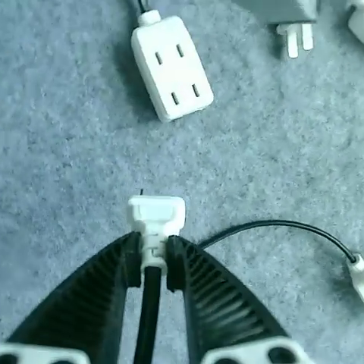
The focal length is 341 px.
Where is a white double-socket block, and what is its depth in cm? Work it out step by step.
Position in the image: (172, 66)
Endpoints: (141, 73), (197, 51)
Span in pixels = sqrt((197 - 141)**2 + (73 - 51)**2) = 60 px
Real span ~ 3.1 cm
Depth = focal length * real span / span in pixels = 341 * 3.1 / 60 = 17.6 cm
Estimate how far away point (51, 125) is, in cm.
18.3
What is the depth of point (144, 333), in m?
0.109
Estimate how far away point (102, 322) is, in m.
0.085
